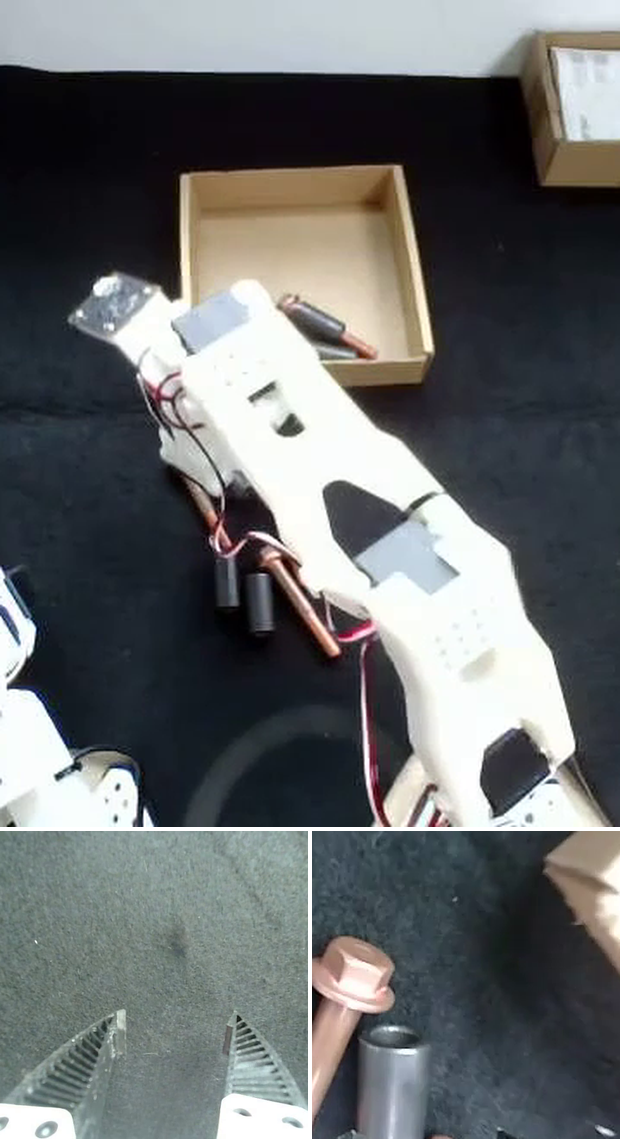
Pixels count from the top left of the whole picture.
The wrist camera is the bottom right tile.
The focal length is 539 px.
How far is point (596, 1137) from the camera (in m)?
0.161
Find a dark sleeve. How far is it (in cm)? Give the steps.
Pixel: (393, 1096)
Edge pixels: (357, 1098), (427, 1100)
Span in the image = sqrt((427 - 357)**2 + (1100 - 1098)**2) = 70 px
Physical span ~ 1.9 cm
Depth = focal length * physical span / span in the image = 539 * 1.9 / 70 = 14.6 cm
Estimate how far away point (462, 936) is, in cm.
13.7
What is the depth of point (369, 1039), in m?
0.141
